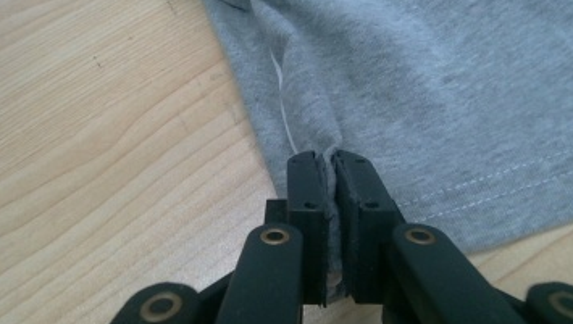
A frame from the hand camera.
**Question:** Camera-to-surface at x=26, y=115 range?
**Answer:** approximately 16.0 centimeters

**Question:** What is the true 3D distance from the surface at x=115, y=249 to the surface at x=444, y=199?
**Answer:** approximately 11.1 centimeters

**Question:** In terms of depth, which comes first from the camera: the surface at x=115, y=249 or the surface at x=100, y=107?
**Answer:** the surface at x=115, y=249

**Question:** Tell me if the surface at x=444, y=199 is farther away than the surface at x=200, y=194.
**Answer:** nope

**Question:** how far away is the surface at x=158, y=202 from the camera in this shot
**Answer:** approximately 13.0 centimeters

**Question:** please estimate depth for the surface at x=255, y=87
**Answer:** approximately 13.4 centimeters

